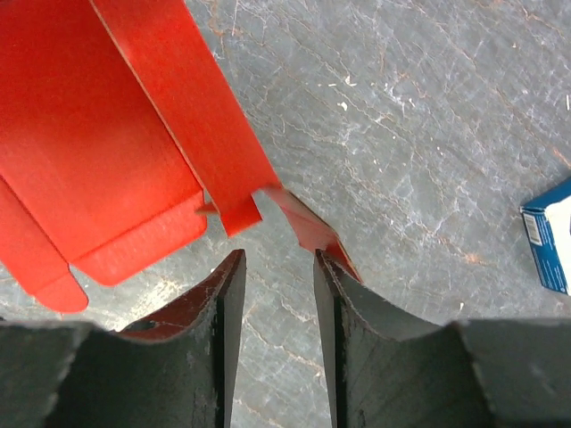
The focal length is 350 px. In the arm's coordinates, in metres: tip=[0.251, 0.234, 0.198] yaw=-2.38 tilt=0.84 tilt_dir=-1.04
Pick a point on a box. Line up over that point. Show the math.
Box: at (546, 214)
Where the gripper would land: (230, 221)
Gap right in the image ~ 0.342 m
Gap up in the image ~ -0.001 m
Image right, in the arm's axes = (cos(yaw), sin(yaw)) = (cos(-2.38), sin(-2.38)) = (-0.724, -0.690)
Image up, in the arm's axes = (-sin(yaw), cos(yaw)) = (0.690, -0.724)
Move = gap right * image right + gap up * image up = 0.342 * (-0.724, -0.690) + (-0.001) * (0.690, -0.724) = (-0.248, -0.235) m
Goal = tip + move = (0.251, 0.234) + (-0.248, -0.235) = (0.003, -0.001) m
Distance to move = sqrt((-0.248)**2 + (-0.235)**2) = 0.342 m
Lined up already (within 0.02 m)? 0.342 >= 0.02, so no
